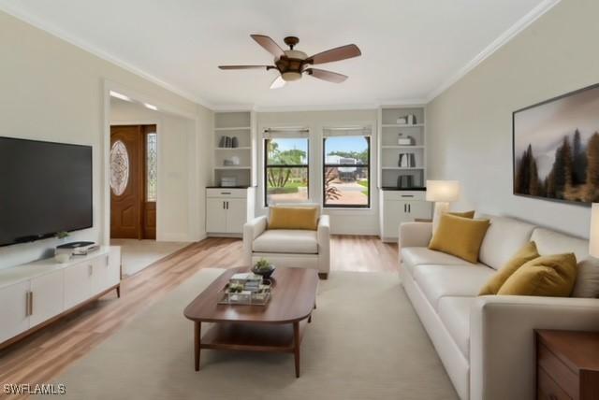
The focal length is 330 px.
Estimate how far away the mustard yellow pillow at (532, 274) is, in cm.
158.7
